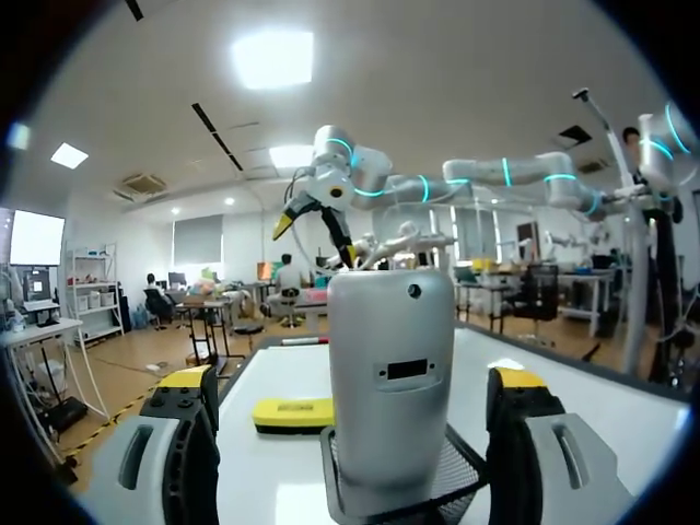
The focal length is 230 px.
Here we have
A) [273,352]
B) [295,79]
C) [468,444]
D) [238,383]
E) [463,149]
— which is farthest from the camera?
[463,149]

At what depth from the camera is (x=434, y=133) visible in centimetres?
253.2

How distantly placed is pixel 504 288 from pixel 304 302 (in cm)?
180.8

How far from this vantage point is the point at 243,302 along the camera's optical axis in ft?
10.577

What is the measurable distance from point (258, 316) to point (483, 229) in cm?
478.0

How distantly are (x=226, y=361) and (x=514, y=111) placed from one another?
436.1 centimetres

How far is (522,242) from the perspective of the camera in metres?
4.410

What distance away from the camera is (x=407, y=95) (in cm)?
180.7

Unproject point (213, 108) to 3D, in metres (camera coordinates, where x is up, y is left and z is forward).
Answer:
(1.608, 1.408, 1.559)

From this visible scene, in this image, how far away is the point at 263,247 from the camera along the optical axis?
14.545 ft

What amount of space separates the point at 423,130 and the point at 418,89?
2.723 feet

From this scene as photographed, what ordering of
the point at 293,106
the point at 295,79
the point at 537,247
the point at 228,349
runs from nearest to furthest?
the point at 295,79 < the point at 293,106 < the point at 228,349 < the point at 537,247

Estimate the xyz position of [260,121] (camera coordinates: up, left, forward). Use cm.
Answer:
(164.5, 104.7, 203.0)

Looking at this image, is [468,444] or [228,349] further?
[228,349]

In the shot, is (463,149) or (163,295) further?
(163,295)

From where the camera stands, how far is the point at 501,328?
2001mm

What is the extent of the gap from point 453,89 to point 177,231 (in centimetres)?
551.9

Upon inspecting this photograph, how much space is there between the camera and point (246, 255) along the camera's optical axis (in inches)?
170.71

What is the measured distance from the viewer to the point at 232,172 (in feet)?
10.191

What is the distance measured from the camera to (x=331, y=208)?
44.9 cm

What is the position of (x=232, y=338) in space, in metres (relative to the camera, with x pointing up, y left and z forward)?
(-1.004, 1.807, 2.965)

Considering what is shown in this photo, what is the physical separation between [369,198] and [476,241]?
474.8 centimetres
